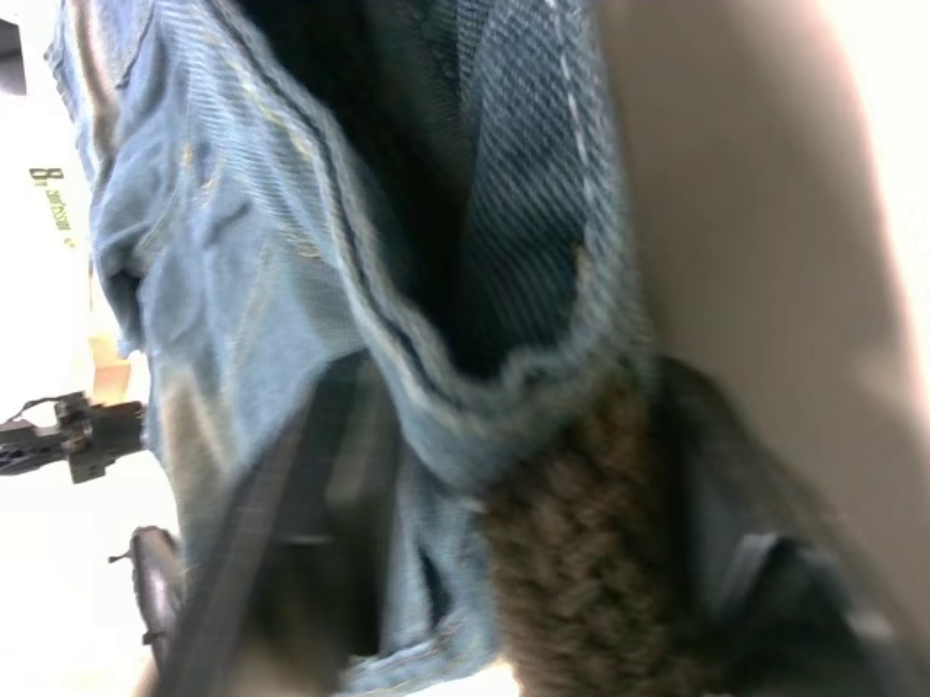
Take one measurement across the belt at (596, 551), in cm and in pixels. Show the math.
Actual size ≈ 2.1 cm
Edges: (493, 578), (665, 533)
Apparent size = √((665 - 493)² + (578 - 533)²) = 178 px
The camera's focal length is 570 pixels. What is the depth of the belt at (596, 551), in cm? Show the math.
Distance from the camera = focal length × actual size / apparent size = 570 × 2.1 / 178 = 6.7 cm
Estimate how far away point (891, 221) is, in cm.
7.5
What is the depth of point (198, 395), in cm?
21.9
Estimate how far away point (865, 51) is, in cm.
7.4
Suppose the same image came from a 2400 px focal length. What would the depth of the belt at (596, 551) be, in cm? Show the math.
Distance from the camera = focal length × actual size / apparent size = 2400 × 2.1 / 178 = 28.3 cm
